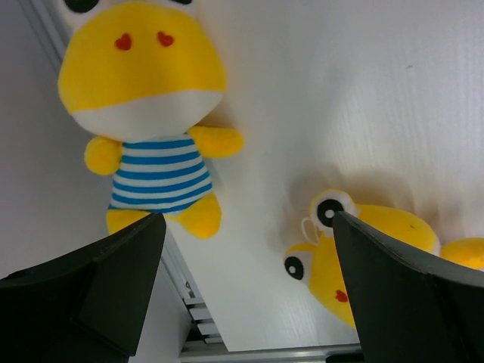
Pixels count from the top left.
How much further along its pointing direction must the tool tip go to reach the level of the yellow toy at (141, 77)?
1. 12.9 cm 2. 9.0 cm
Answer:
2
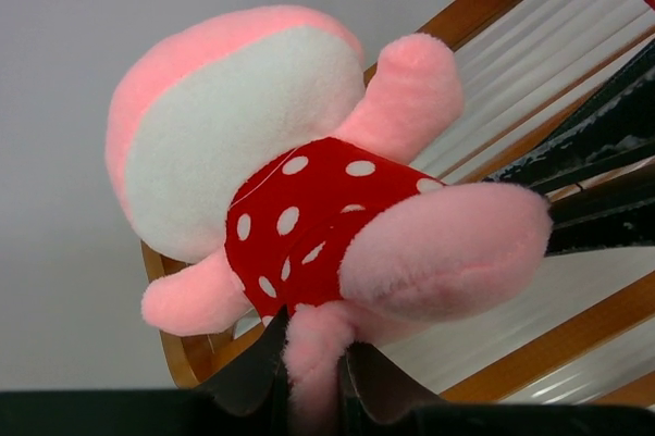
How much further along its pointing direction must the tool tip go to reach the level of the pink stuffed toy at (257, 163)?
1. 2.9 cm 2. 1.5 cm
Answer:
1
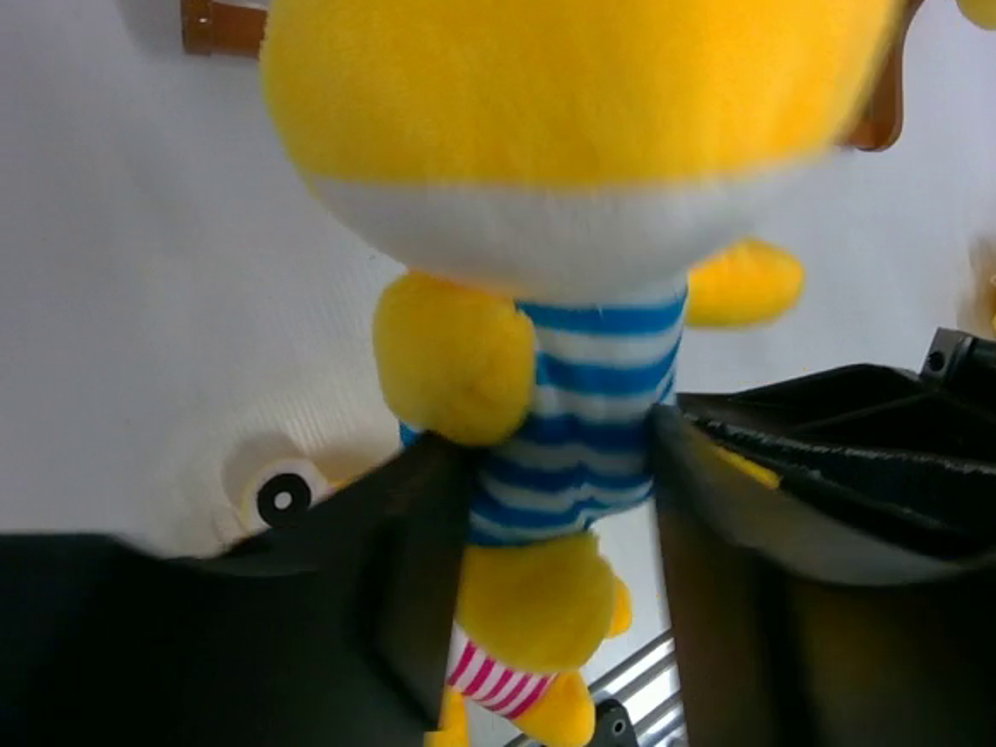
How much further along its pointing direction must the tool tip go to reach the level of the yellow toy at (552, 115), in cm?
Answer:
0.6 cm
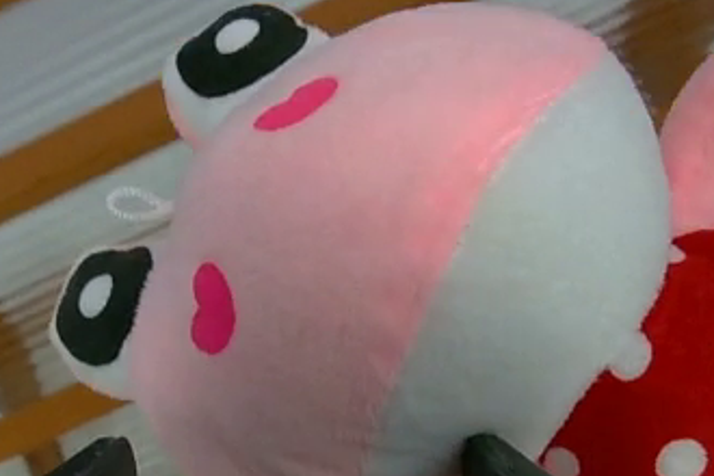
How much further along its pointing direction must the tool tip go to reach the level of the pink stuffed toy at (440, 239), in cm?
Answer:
1.3 cm
